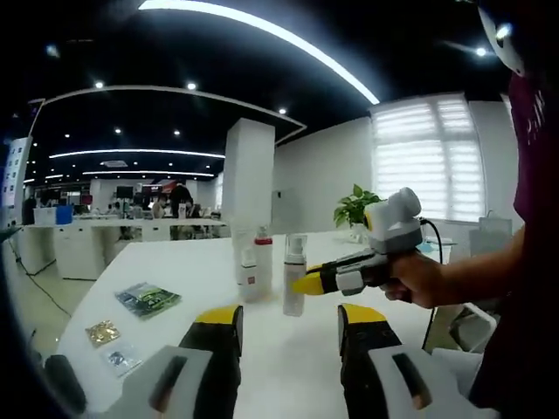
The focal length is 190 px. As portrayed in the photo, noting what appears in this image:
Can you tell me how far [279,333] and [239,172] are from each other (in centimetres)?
276.2

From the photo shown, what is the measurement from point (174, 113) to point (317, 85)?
8.334ft

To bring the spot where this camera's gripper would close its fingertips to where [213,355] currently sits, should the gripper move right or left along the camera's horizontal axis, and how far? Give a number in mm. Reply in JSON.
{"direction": "left", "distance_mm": 28}

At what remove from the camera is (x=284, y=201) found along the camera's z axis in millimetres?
3677

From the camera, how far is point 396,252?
0.652 feet

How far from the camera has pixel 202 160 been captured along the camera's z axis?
4.69 meters

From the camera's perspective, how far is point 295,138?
3468 mm

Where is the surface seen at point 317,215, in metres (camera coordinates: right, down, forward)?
(0.500, -0.104, 3.073)

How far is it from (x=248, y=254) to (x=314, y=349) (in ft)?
0.70

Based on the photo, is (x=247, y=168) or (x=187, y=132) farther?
(x=187, y=132)

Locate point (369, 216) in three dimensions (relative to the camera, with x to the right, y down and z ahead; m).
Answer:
(0.108, -0.007, 0.229)

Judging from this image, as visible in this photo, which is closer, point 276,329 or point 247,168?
point 276,329

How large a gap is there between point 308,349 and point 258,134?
124.39 inches

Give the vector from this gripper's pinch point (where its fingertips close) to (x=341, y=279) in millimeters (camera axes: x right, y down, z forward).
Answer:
(66, 19, 82)

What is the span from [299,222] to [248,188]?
3.681 ft

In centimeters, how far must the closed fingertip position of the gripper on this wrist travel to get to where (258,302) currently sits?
25.4

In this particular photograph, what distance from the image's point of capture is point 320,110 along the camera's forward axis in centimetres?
265.0

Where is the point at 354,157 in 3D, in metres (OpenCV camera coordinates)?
(1.013, -0.972, 2.571)

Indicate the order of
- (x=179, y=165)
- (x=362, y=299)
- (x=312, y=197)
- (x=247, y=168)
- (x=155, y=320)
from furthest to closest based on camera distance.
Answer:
(x=179, y=165) → (x=312, y=197) → (x=247, y=168) → (x=362, y=299) → (x=155, y=320)

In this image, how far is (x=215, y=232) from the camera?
299.9 cm

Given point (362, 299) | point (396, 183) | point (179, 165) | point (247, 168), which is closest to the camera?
point (362, 299)

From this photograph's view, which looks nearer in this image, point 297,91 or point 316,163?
point 297,91

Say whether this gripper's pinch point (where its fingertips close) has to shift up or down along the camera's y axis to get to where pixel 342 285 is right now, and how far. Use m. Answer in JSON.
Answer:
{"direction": "down", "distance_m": 0.027}

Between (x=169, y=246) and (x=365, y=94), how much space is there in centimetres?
257.3

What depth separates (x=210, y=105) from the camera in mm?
2456

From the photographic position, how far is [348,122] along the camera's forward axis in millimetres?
2594

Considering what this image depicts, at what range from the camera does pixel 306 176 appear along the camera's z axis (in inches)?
128.35
